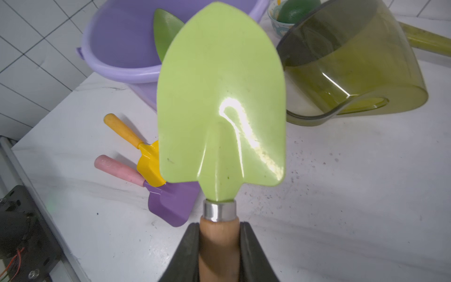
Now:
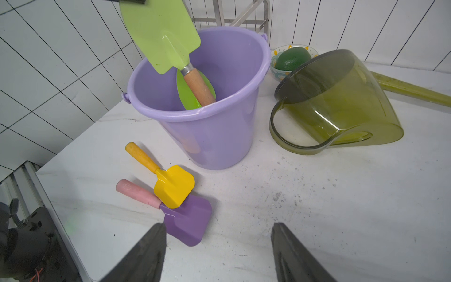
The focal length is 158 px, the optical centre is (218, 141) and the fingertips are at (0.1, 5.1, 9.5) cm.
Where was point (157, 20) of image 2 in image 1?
out of view
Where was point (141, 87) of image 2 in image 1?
[102, 40]
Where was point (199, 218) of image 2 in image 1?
[186, 196]
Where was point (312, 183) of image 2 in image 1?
[312, 158]
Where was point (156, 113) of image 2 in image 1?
[117, 72]
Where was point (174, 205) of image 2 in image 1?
[159, 183]
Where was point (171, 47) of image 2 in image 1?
out of view
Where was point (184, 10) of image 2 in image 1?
out of view
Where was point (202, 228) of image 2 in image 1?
[189, 207]
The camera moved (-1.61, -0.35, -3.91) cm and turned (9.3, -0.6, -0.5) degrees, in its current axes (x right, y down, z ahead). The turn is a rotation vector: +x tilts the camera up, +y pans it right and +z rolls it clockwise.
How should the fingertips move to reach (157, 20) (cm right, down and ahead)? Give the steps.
Same point in image 1: out of view, so can't triangulate
Estimated depth: about 18.3 cm
Right of the camera: about -7.2 cm
Down from the camera: about -13.1 cm
Offset = (right, down, depth) - fingertips = (-7.2, -13.1, 18.3) - (0.1, 5.1, 9.5) = (-7.3, -18.2, 8.8) cm
If I closed now, would that point be between the fingertips? no
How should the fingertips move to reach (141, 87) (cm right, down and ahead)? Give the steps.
Same point in image 1: (102, 40)
Lens distortion: small
Without the rotation = (102, 40) rotated by (-9.3, 0.6, 0.5) degrees = (115, 73)
Shift in x = 115 - 141 = -26 px
Pixels from centre = 115 - 218 = -103 px
Depth = (focal length * move right - pixels from centre * move ahead) / shift = (158 * (-1.61) - (-103) * (-3.91)) / (-26) = (-254.38 - 402.73) / (-26) = -657.11 / (-26) = 25.3 cm
Right of the camera: about -12.3 cm
Down from the camera: about -8.0 cm
Offset = (right, down, depth) - fingertips = (-12.3, -8.0, 25.3) - (0.1, 5.1, 9.5) = (-12.4, -13.1, 15.8) cm
If I closed now, would that point be between the fingertips? no
